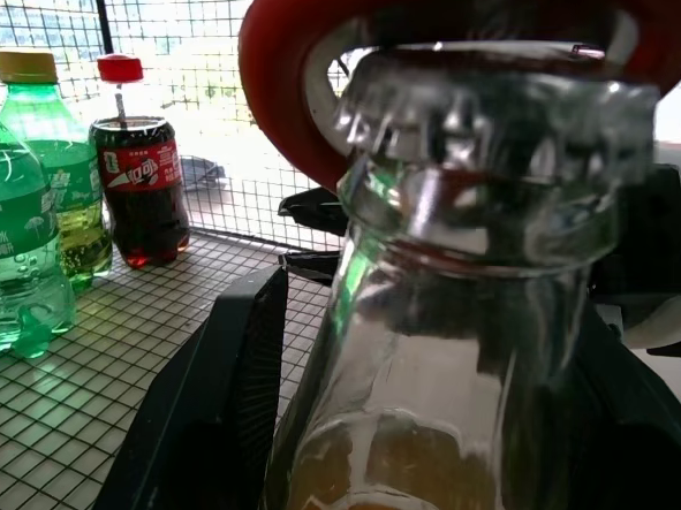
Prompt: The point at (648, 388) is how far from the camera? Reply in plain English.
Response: Roughly 64 millimeters.

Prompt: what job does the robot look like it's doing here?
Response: Opening a capped glass bottle

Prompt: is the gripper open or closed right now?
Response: The gripper looks open, with its dark fingers spread apart on either side of the glass bottle.

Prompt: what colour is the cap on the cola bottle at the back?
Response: The cap on the cola bottle is red.

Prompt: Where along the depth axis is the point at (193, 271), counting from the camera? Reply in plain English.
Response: 369 millimeters or so.

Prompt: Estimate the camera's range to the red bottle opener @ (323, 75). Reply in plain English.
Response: It's about 65 millimeters away.

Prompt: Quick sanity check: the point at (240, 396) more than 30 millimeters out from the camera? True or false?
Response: True

